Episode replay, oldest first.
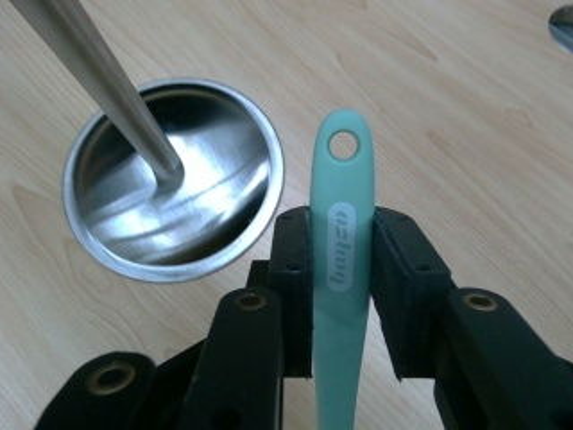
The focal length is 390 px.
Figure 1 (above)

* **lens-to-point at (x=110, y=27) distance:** 31.1 centimetres
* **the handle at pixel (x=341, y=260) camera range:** 10.1 centimetres
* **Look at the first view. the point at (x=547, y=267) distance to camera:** 23.8 centimetres
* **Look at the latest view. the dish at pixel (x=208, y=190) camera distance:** 26.0 centimetres
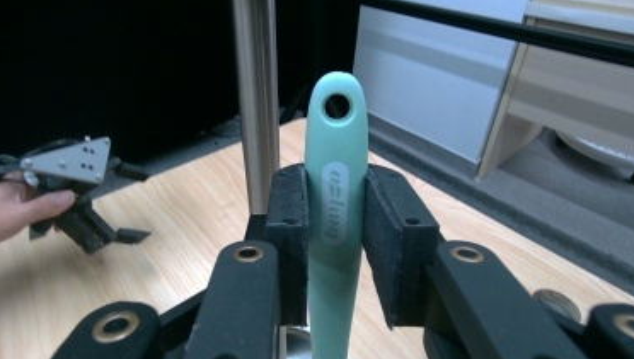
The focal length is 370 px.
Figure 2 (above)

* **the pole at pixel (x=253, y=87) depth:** 16.1 centimetres
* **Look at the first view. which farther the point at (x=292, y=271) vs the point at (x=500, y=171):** the point at (x=500, y=171)
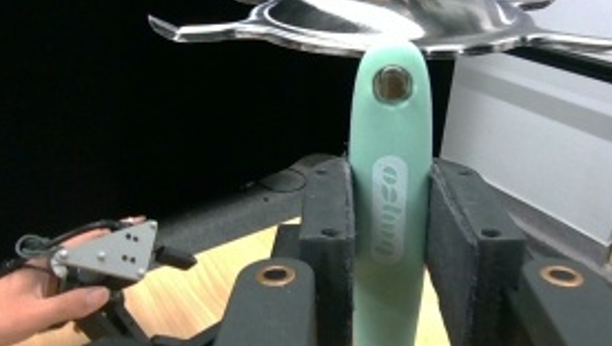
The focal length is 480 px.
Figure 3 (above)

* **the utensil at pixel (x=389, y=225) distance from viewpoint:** 10.2 centimetres
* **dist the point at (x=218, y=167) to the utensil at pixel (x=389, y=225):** 167.8 centimetres
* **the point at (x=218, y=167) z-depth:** 174.9 centimetres
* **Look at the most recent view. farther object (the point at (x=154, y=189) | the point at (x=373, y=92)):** the point at (x=154, y=189)
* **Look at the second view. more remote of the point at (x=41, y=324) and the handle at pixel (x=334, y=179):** the point at (x=41, y=324)
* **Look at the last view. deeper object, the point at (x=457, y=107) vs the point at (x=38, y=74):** the point at (x=457, y=107)
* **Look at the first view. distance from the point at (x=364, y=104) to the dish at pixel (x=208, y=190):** 12.7 centimetres
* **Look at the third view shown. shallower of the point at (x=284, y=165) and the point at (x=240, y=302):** the point at (x=240, y=302)
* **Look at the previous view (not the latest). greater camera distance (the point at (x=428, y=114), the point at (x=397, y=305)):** the point at (x=428, y=114)
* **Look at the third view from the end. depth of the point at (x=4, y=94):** 29.3 centimetres
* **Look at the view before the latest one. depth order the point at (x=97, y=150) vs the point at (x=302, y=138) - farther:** the point at (x=302, y=138)
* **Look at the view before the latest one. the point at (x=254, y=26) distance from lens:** 14.9 centimetres
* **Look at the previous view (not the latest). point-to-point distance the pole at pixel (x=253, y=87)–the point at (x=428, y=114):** 165.4 centimetres
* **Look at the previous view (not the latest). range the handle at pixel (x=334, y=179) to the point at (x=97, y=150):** 38.6 centimetres
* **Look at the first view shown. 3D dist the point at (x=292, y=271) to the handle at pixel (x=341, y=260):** 2.9 centimetres
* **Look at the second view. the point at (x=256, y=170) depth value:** 18.6 centimetres
